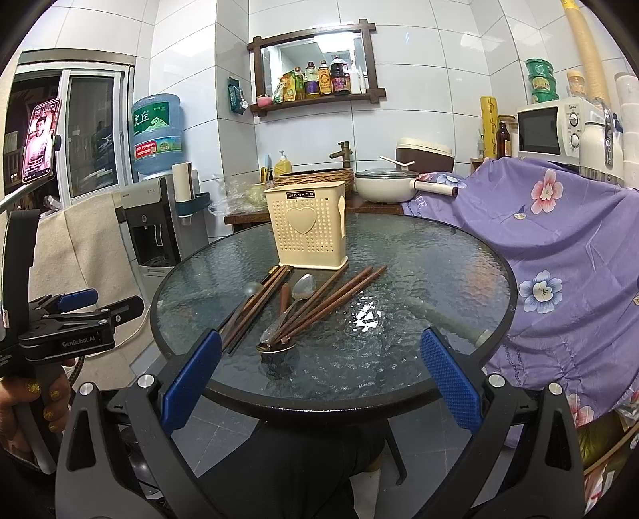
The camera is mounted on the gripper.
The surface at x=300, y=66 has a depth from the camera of 113.6 cm.
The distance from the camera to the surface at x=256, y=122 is 131.4 cm.
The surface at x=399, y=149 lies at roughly 108.2 cm from the camera.
